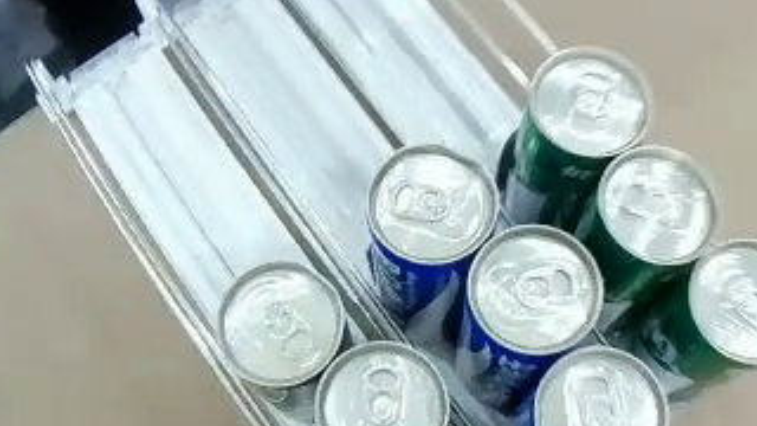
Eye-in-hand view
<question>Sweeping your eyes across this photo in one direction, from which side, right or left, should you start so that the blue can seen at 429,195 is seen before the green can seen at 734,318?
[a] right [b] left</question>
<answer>b</answer>
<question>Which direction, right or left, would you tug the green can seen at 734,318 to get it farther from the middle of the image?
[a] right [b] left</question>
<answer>a</answer>
